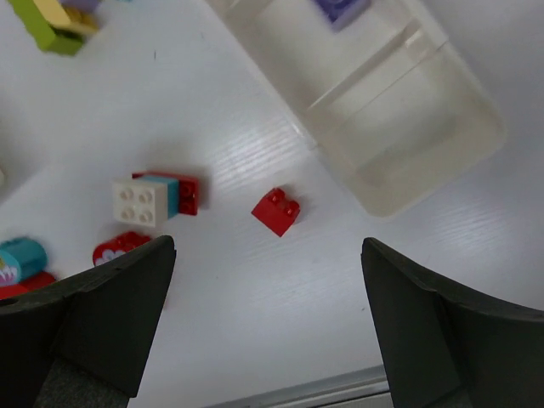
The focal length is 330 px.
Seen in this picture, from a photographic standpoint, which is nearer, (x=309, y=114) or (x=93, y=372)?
(x=93, y=372)

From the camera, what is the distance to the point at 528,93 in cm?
23.4

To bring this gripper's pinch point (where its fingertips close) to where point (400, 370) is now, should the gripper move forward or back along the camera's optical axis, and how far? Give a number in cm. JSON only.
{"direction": "back", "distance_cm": 4.9}

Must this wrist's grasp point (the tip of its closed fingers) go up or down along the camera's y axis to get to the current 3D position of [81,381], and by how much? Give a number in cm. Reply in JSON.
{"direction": "down", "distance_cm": 2.5}

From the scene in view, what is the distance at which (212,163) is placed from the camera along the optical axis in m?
0.299

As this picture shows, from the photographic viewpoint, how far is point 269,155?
0.286 metres

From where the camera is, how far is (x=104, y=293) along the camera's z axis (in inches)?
3.60

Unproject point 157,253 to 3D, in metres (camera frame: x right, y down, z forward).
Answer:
(-0.048, 0.020, 0.130)

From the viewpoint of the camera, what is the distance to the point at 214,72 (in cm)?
27.9

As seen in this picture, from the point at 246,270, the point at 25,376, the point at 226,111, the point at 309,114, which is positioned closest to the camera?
the point at 25,376

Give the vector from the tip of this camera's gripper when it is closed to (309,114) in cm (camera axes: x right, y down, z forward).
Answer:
(2.8, -8.2, 9.0)

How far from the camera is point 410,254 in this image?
0.280m

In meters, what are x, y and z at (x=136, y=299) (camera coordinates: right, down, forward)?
(-0.048, 0.033, 0.112)

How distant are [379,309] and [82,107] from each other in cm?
32.2

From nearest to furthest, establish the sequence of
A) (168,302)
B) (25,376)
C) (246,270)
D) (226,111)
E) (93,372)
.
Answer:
1. (25,376)
2. (93,372)
3. (226,111)
4. (246,270)
5. (168,302)

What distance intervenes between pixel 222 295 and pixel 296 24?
251mm

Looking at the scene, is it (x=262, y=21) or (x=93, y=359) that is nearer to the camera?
(x=93, y=359)

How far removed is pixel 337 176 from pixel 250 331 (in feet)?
0.652

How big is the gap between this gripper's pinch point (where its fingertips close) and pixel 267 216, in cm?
11.8

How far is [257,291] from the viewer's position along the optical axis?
0.321 meters

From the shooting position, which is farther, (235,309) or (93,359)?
(235,309)

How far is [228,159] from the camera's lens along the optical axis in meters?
0.295

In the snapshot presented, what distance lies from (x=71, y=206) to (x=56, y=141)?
0.067 meters

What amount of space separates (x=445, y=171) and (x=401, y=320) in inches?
5.61

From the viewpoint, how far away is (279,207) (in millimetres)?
266

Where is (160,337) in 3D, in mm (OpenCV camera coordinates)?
(-130, 148, 362)

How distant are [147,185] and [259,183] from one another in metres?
0.092
